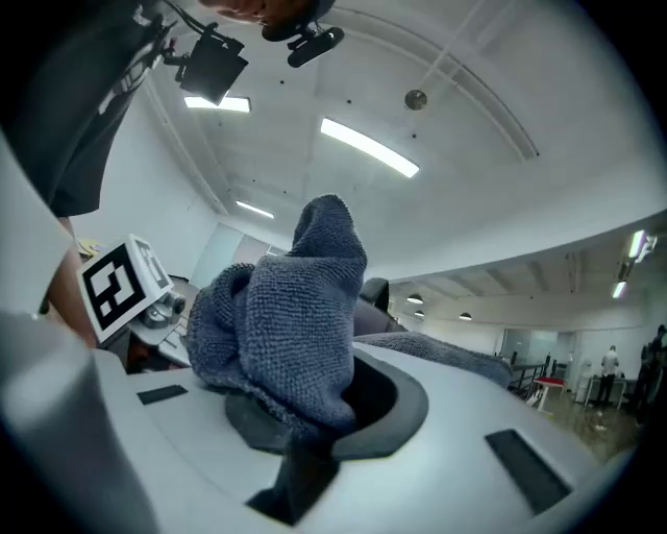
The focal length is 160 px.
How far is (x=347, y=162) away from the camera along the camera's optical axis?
2787 millimetres

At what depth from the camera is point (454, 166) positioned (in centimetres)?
188.4

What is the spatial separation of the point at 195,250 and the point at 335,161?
16.817 feet

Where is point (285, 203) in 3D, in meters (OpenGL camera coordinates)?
(-1.531, 2.014, -4.981)

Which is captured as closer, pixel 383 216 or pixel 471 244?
pixel 471 244

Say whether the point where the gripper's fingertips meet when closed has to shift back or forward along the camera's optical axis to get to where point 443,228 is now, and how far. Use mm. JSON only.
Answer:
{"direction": "forward", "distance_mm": 2299}

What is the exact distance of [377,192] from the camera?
3236 millimetres

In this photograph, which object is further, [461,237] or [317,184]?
[317,184]

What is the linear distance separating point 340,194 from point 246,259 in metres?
3.728

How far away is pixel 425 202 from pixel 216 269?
6266mm

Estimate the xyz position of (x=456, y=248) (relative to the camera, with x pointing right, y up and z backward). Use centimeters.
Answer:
(195.8, 23.6, -205.6)

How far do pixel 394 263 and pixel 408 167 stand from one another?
2.445 metres

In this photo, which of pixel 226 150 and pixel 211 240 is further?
pixel 211 240

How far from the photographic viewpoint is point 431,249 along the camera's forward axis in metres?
2.576

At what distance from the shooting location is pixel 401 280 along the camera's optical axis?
3.333 m

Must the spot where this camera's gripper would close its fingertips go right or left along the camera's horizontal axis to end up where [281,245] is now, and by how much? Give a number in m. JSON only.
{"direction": "left", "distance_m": 1.755}

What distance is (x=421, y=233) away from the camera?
2.950 meters

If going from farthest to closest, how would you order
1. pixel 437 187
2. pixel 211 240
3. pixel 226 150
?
1. pixel 211 240
2. pixel 226 150
3. pixel 437 187

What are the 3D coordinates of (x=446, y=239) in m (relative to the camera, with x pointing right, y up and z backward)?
(1.955, 0.416, -2.295)

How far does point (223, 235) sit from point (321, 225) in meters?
6.235

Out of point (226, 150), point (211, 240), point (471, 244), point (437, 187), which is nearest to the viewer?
point (471, 244)

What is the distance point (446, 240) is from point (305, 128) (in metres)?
3.126

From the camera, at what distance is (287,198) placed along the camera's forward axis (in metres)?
4.673

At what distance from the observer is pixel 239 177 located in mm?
4206

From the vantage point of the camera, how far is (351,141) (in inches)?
60.08

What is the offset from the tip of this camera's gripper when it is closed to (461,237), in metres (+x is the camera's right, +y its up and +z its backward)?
(2.031, 0.468, -1.912)

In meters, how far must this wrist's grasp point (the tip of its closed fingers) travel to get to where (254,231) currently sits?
5.979
